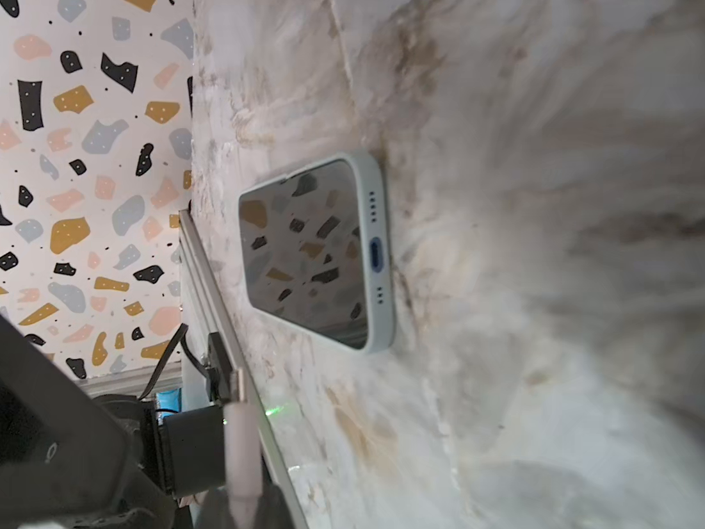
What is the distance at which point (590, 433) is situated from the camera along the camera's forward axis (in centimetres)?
11.0

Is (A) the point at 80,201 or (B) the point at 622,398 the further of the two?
(A) the point at 80,201

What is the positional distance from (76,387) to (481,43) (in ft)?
0.42

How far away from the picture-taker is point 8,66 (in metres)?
0.38

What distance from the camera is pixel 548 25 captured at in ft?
0.35

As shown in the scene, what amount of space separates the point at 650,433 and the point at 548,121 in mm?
63

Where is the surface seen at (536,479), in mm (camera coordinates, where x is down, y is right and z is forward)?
(50, 44, 122)

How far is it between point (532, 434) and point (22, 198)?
56.3 centimetres

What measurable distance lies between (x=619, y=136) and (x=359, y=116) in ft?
0.30

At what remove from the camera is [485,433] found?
5.33 inches

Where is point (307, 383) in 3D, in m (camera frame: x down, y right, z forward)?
(0.061, -0.027, 0.239)

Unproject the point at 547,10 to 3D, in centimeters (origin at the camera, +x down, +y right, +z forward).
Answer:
(-5.2, 4.1, 10.7)

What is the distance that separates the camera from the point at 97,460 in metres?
0.08

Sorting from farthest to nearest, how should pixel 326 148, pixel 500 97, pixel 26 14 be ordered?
pixel 26 14 → pixel 326 148 → pixel 500 97

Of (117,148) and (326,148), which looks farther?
(117,148)

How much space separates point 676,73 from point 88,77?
20.04 inches

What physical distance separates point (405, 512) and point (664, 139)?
139mm

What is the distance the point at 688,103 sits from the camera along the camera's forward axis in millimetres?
90

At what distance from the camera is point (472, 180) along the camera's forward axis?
0.425 ft

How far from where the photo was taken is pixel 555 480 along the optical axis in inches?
4.65

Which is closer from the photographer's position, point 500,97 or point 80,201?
point 500,97

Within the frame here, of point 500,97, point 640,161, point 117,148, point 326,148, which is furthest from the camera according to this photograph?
point 117,148

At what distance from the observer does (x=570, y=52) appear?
105mm
